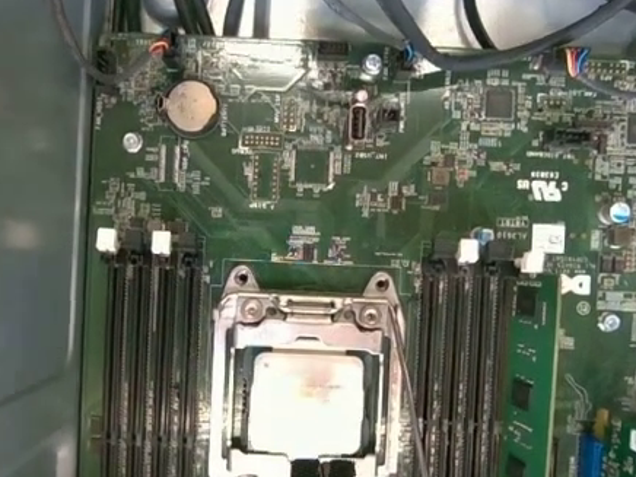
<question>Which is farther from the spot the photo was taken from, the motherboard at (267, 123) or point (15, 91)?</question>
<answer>The motherboard at (267, 123).</answer>
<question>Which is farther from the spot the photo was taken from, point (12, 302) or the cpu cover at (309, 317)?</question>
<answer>The cpu cover at (309, 317).</answer>
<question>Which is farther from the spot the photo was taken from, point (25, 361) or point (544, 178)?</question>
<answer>Point (544, 178).</answer>
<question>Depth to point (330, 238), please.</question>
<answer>Approximately 23.3 cm.</answer>
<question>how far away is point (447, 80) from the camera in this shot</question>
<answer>Approximately 23.7 cm.</answer>
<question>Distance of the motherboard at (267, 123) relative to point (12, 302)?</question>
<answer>Approximately 11.6 cm.</answer>
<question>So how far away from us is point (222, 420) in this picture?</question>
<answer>Approximately 22.6 cm.</answer>
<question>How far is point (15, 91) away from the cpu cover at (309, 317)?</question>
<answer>Approximately 12.8 cm.</answer>
